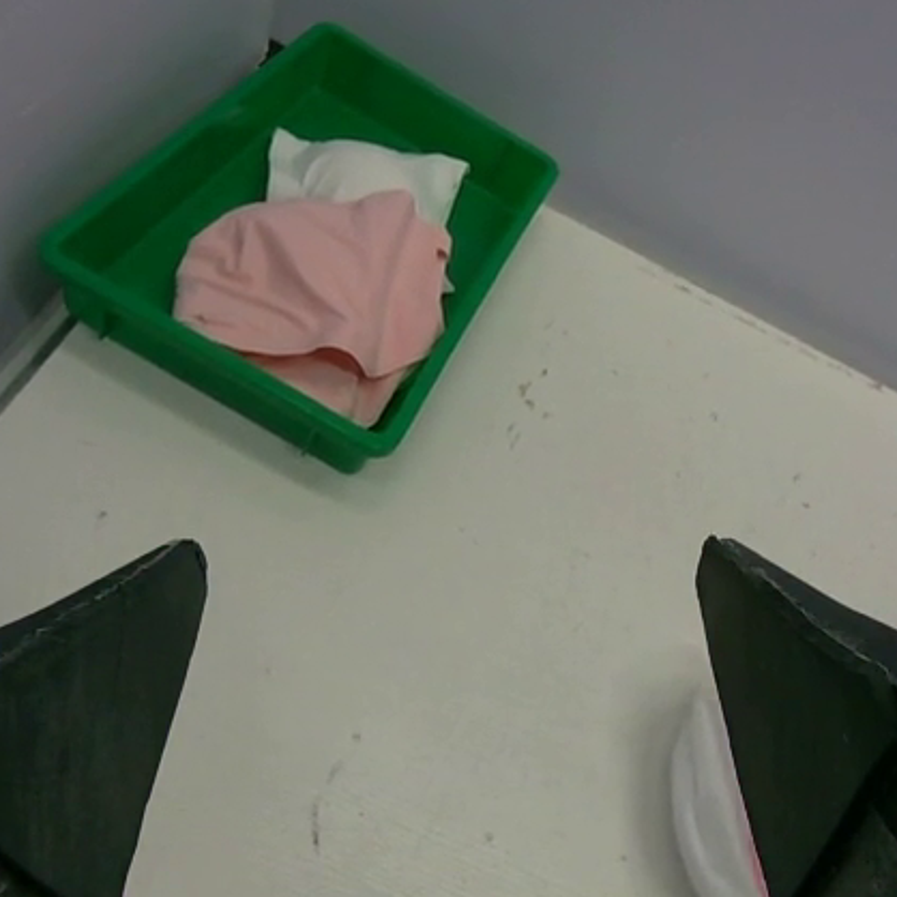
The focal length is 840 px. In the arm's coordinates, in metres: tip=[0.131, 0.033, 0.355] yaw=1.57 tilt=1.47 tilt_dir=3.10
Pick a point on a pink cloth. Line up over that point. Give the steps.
Pink cloth: at (327, 290)
Spot straight below the gripper: (227, 845)
Offset right in the image ≈ -0.001 m
Offset up in the image ≈ 0.312 m
Image right, in the arm's axes = (cos(yaw), sin(yaw)) = (cos(1.57), sin(1.57)) = (0.001, 1.000)
Image up, in the arm's axes = (-sin(yaw), cos(yaw)) = (-1.000, 0.001)
Move = offset right × image right + offset up × image up = -0.001 × (0.001, 1.000) + 0.312 × (-1.000, 0.001) = (-0.312, -0.001) m
New position = tip + move = (0.131, 0.033) + (-0.312, -0.001) = (-0.181, 0.032) m
Length of the move = √((-0.312)² + (-0.001)²) = 0.312 m
Already lined up (within 0.02 m)? 0.312 ≥ 0.02, so no
